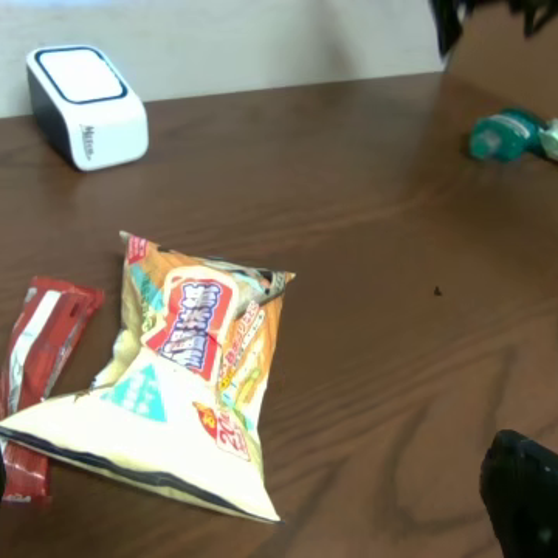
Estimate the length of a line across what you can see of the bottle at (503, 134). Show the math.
Physical span ≈ 9.2 cm
Edges: (471, 134), (537, 134)
Span in the image = 537 - 471 = 66 px
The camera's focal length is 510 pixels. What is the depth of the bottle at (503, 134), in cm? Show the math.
Distance from the camera = focal length · physical span / span in the image = 510 · 9.2 / 66 = 71.1 cm
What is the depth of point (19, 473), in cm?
26.1
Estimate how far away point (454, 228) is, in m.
0.54
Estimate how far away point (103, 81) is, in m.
0.52
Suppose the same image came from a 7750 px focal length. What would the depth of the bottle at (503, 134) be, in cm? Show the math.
Distance from the camera = focal length · physical span / span in the image = 7750 · 9.2 / 66 = 1080.3 cm
